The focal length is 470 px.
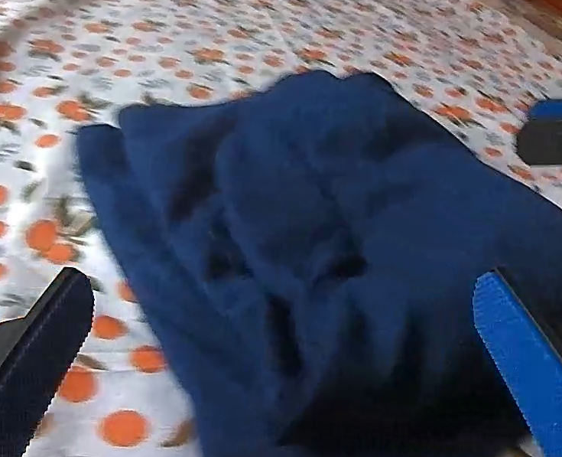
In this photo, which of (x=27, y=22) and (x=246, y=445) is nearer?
(x=246, y=445)

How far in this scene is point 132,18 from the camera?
616mm

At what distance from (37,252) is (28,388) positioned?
0.728 ft

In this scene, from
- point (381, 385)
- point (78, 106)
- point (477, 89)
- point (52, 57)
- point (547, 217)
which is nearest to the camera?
point (381, 385)

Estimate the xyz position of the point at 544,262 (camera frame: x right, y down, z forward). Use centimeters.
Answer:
(11.9, 2.0, 19.1)

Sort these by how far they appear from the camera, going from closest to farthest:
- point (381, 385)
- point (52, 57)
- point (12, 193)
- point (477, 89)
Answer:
point (381, 385), point (12, 193), point (52, 57), point (477, 89)

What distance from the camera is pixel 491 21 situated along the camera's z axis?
82.4 cm

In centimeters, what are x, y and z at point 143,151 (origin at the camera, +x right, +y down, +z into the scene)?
(-9.8, -5.2, 32.2)

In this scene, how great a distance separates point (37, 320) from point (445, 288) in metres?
0.14

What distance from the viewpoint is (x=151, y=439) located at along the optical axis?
0.18 m

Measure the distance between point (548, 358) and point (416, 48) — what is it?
0.69 metres

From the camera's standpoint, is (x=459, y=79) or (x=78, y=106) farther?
(x=459, y=79)

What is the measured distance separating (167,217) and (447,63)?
1.792 feet

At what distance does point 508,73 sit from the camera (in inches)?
25.91

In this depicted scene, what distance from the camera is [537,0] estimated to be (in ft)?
3.52

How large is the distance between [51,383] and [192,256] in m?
0.16

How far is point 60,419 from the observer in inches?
6.94

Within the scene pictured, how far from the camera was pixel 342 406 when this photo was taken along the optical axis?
15.2 centimetres

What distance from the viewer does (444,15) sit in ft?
2.89

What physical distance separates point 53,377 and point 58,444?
0.354 feet

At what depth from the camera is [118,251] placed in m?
0.26

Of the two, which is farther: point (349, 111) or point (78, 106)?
point (78, 106)

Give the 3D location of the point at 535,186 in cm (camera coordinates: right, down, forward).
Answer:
(22.6, -2.9, 37.6)
